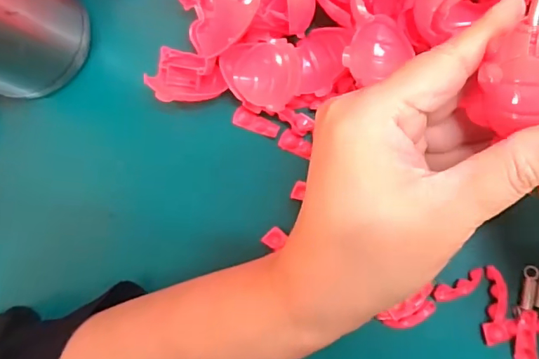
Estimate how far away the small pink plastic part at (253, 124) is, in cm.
29.0
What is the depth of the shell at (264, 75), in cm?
27.7
